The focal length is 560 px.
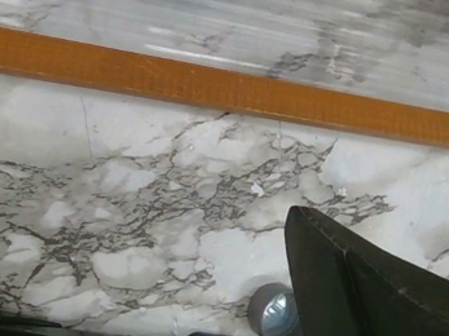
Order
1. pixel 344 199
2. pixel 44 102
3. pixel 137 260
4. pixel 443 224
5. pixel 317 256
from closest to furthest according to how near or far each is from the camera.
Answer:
pixel 317 256 → pixel 44 102 → pixel 137 260 → pixel 344 199 → pixel 443 224

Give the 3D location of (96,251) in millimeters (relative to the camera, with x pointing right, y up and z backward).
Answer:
(-67, -43, -289)

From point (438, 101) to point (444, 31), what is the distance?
44 mm

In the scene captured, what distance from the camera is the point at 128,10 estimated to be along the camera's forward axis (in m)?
0.286

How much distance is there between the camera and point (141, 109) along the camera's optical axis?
0.965ft

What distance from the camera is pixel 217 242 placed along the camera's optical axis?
12.37 inches

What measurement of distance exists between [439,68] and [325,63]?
0.268ft

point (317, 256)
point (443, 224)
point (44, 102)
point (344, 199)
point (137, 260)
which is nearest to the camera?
point (317, 256)

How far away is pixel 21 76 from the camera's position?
269 mm

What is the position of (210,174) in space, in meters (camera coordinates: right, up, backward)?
(-0.009, -0.003, -0.311)

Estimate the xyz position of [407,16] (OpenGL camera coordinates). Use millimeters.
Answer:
(110, 93, -352)

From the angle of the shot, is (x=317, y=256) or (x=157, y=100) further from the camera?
(x=157, y=100)

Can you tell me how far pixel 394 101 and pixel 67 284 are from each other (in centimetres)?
21.9

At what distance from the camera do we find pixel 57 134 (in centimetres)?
27.8

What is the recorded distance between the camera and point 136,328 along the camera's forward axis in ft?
0.981

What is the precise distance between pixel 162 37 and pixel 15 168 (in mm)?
103

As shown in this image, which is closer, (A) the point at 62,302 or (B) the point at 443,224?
(A) the point at 62,302

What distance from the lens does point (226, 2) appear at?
0.304m

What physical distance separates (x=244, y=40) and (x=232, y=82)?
0.033m

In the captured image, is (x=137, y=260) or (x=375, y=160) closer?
(x=137, y=260)

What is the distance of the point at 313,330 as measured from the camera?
135 mm

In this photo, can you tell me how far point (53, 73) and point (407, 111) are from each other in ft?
0.652

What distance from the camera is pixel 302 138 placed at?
332mm
